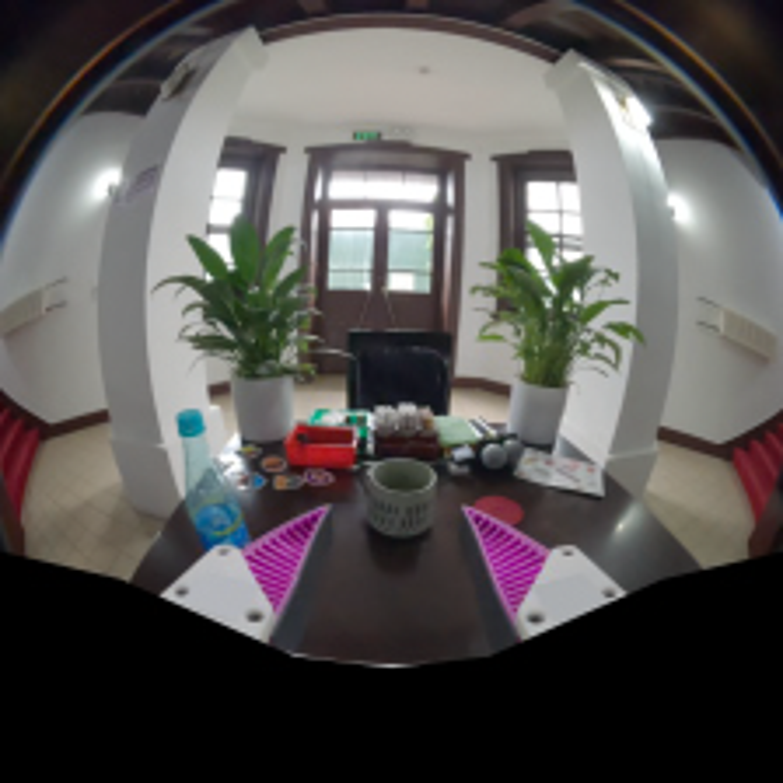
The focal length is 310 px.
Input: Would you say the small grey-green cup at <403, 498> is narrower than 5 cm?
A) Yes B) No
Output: B
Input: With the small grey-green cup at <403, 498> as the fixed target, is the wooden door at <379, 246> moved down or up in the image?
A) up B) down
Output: B
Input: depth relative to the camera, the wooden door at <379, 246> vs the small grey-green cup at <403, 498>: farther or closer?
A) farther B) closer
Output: A
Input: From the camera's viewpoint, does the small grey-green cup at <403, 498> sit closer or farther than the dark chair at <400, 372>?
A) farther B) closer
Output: B
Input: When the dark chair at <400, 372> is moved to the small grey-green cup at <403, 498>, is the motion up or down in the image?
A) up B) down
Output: B
